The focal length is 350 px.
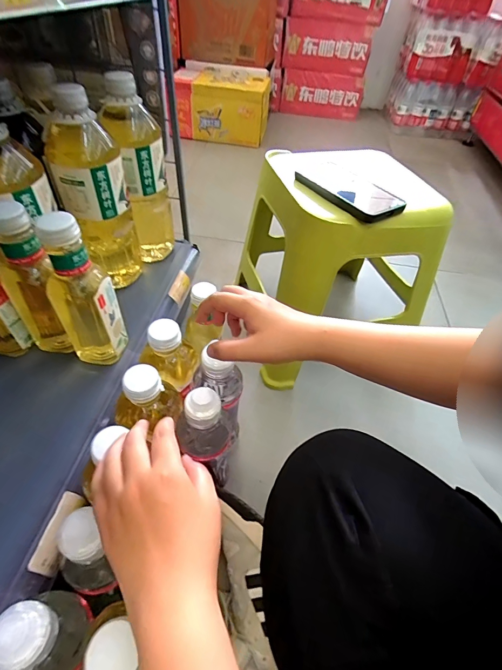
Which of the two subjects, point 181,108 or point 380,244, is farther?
point 181,108

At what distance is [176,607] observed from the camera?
8.31 inches

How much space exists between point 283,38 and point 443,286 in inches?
45.71

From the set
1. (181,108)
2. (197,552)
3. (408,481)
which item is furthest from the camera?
(181,108)

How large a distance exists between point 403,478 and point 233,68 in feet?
5.118

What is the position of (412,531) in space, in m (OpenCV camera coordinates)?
(0.139, 0.170, 0.305)

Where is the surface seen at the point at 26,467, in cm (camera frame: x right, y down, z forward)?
(-33.2, 19.6, 52.3)

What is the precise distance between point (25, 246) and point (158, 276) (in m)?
0.283

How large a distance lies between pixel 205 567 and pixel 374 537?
5.24 inches

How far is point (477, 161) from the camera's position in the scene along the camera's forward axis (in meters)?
1.462

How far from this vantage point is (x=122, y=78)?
47.2cm

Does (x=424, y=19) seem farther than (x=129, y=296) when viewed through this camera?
Yes

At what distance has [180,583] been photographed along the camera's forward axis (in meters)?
0.222

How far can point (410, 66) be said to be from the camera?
1505 millimetres

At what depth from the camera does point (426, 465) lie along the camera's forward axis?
61.5 centimetres

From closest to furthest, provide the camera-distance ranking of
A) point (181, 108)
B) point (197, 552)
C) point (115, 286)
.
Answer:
point (197, 552), point (115, 286), point (181, 108)

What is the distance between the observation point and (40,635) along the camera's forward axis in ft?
0.833

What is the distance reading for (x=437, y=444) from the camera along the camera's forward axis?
0.606m

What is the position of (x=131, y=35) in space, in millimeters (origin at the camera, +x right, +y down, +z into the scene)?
(-165, -415, 490)

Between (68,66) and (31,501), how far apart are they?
0.639 m

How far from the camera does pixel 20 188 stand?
418 millimetres

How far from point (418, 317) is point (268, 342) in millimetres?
390
